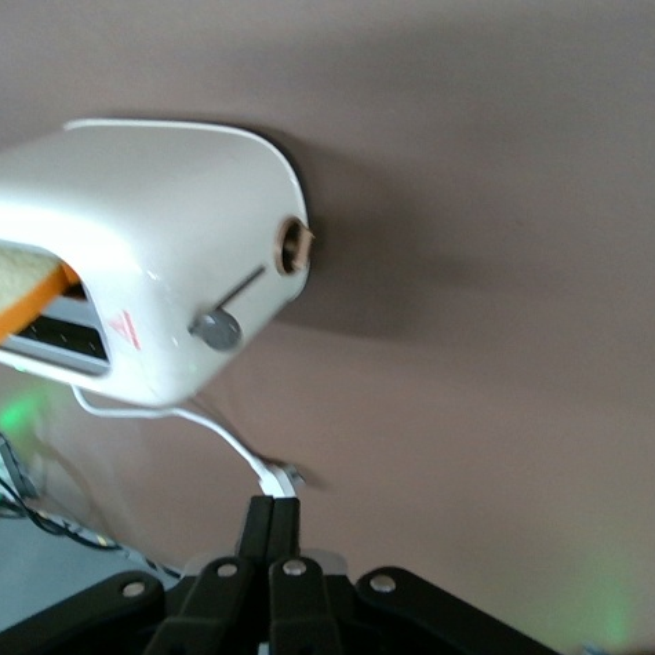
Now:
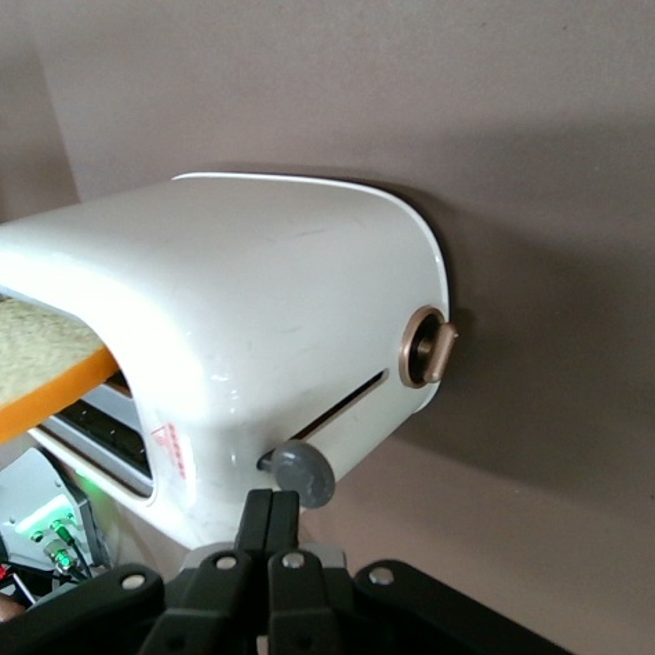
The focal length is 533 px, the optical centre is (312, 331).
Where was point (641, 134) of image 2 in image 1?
[414, 88]
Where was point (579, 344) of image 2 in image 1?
[395, 233]
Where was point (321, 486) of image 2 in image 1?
[235, 337]
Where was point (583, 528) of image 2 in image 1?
[413, 361]
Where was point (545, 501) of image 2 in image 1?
[387, 348]
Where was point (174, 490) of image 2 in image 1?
[129, 359]
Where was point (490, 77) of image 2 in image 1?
[316, 45]
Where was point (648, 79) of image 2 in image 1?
[414, 51]
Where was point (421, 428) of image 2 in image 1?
[298, 311]
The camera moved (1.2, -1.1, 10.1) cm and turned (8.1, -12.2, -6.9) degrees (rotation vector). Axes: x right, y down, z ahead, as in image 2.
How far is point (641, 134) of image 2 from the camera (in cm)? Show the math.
In image 1: (414, 88)
Lens distortion: small
Corrected for the turn = (414, 88) rotated by (-8.1, 12.2, 6.9) degrees = (555, 181)
Shift in x = 555 - 641 = -86 px
Pixels from centre = 555 - 312 = 243 px
Depth = (focal length * move right - pixels from centre * move ahead) / shift = (533 * 1.2 - 243 * 10.1) / (-86) = (639.6 - 2454.3) / (-86) = -1814.7 / (-86) = 21.1 cm
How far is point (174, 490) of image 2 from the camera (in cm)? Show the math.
In image 1: (129, 359)
Lens distortion: small
Corrected for the turn = (129, 359) rotated by (-8.1, 12.2, 6.9) degrees = (241, 418)
Shift in y = 418 - 490 = -72 px
Pixels from centre = 418 - 331 = 87 px
Depth = (focal length * move down - pixels from centre * move ahead) / shift = (533 * (-1.1) - 87 * 10.1) / (-72) = (-586.3 - 878.7) / (-72) = -1465 / (-72) = 20.3 cm
